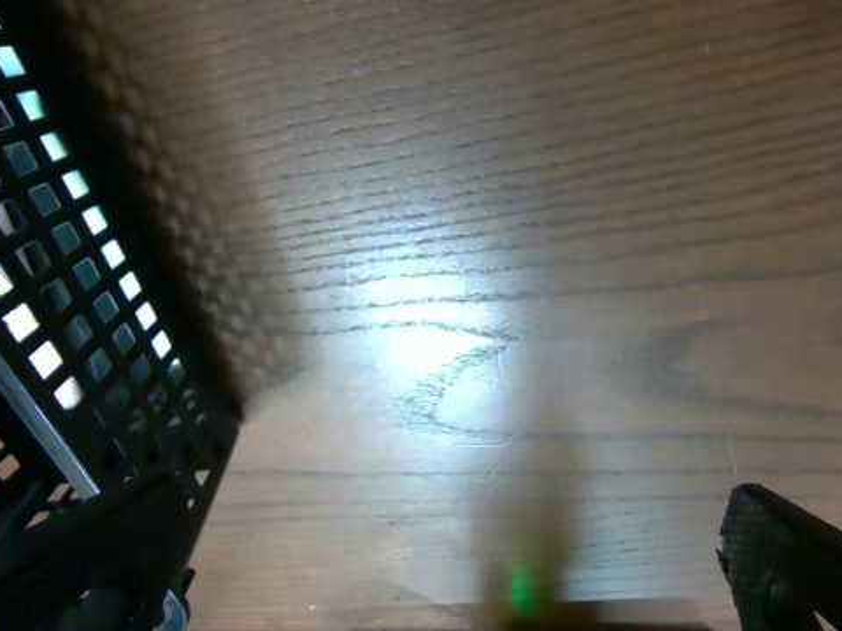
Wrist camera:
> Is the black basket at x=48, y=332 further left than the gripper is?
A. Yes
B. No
A. Yes
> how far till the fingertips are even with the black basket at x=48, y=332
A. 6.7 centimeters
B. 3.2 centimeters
A. 6.7 centimeters
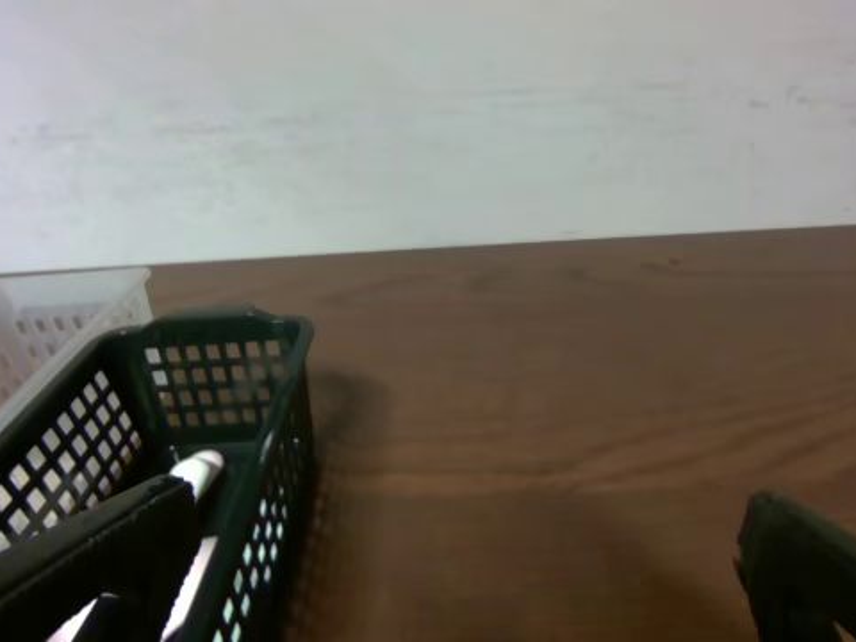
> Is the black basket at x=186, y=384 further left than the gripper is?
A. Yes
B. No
A. Yes
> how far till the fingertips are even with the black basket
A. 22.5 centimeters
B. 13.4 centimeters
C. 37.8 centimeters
A. 22.5 centimeters
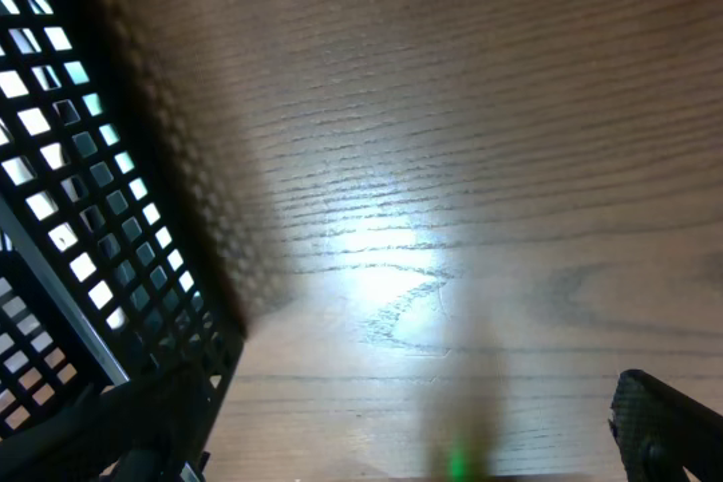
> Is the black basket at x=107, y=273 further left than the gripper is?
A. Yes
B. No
A. Yes
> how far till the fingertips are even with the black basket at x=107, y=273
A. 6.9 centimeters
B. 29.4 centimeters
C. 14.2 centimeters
A. 6.9 centimeters
